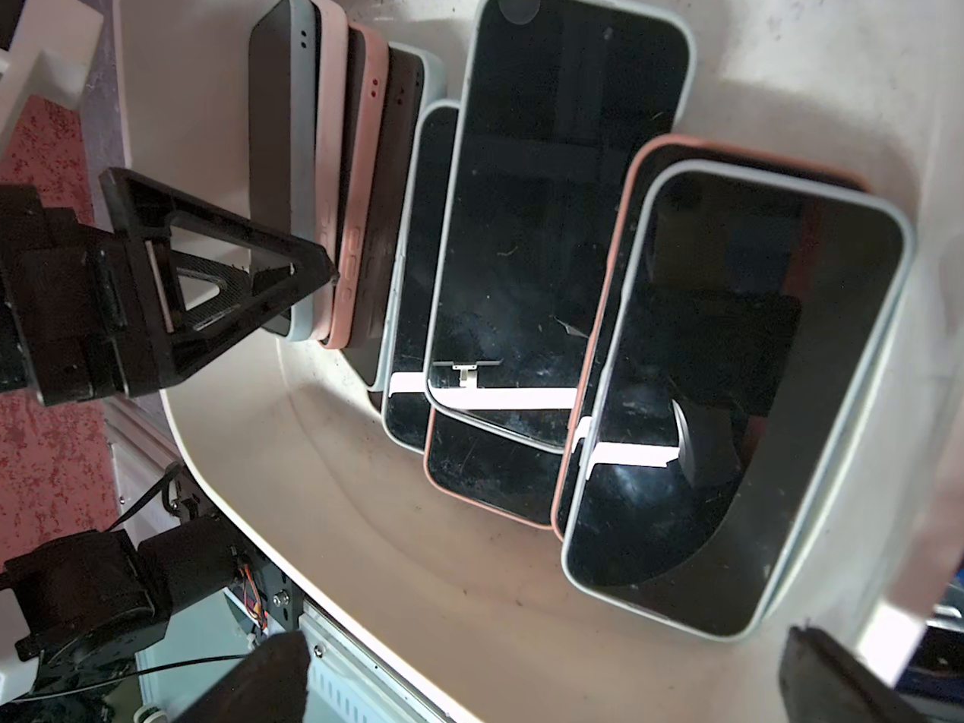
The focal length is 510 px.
Where's the grey-edged phone at pixel (734,389) relative to you, gripper frame, all three ways? Tell me briefly.
6.3cm right, 0.9cm up and 8.4cm forward, relative to the hand.
